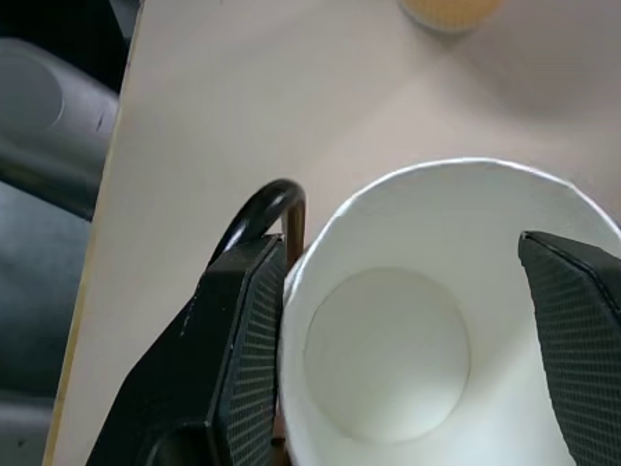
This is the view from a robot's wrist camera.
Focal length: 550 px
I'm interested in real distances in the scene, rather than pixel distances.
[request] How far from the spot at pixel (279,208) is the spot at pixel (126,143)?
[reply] 14.5 centimeters
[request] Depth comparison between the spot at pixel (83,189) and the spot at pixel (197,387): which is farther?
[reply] the spot at pixel (83,189)
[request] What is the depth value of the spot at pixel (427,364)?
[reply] 18.4 centimeters
